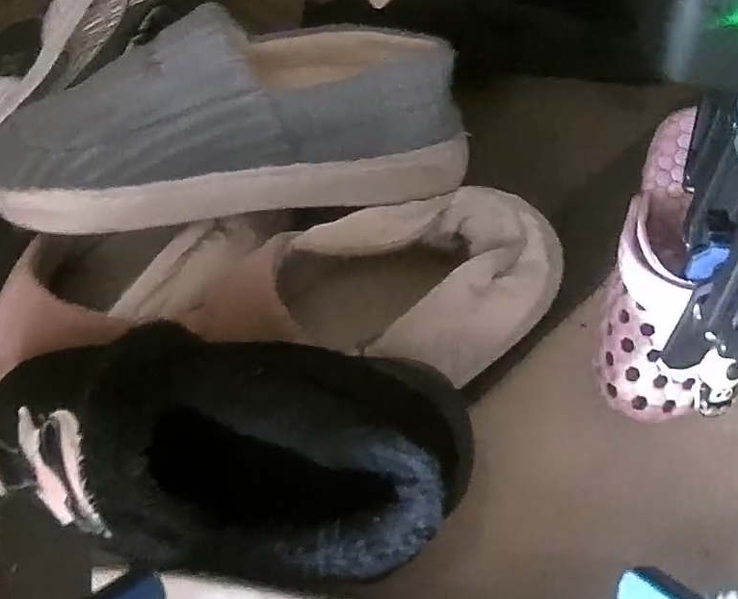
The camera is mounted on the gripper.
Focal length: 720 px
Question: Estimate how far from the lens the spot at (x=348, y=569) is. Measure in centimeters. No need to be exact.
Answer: The spot at (x=348, y=569) sits about 25cm away.

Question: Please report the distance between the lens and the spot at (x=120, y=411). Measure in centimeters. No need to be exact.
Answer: Roughly 24cm.

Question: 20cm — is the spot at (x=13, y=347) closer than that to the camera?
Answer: No.

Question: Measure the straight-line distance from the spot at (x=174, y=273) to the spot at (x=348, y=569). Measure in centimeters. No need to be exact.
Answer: approx 18cm

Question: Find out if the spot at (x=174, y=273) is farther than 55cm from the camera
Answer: No.

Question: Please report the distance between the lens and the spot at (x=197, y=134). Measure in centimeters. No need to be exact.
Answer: Roughly 32cm from the viewpoint.

